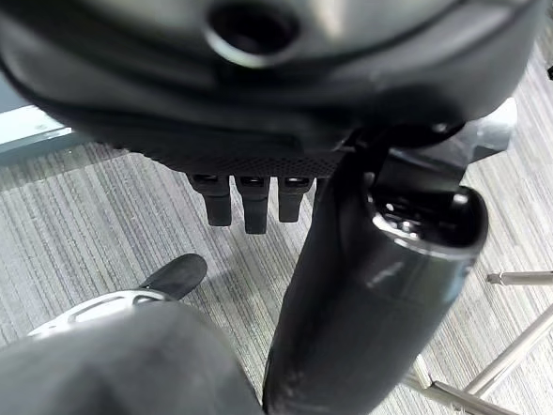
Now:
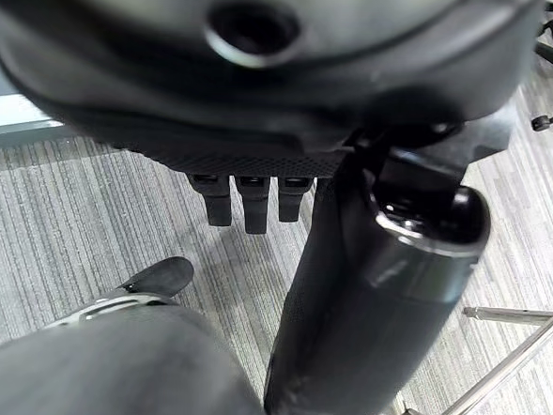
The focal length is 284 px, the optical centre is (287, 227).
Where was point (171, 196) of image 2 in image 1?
[176, 195]
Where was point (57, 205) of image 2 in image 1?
[68, 215]
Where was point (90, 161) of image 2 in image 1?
[94, 168]
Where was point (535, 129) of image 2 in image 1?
[552, 78]
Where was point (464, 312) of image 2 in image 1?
[488, 279]
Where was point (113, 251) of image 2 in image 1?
[126, 254]
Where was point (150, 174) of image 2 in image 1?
[153, 175]
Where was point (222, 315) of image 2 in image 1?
[239, 305]
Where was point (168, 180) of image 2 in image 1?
[171, 181]
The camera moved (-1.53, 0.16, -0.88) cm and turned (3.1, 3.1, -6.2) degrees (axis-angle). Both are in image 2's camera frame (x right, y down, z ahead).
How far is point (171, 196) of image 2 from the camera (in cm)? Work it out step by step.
In image 1: (176, 195)
Lens distortion: small
Corrected for the turn = (176, 195) rotated by (-3.1, -3.1, 6.2) degrees = (162, 197)
Parallax in x = 162 - 171 = -9 px, too small to triangulate
Depth ~ 59.7 cm
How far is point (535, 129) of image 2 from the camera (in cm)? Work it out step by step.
In image 1: (552, 78)
Lens distortion: small
Corrected for the turn = (552, 78) rotated by (-3.1, -3.1, 6.2) degrees = (532, 130)
Parallax in x = 532 - 535 = -3 px, too small to triangulate
Depth ~ 105.7 cm
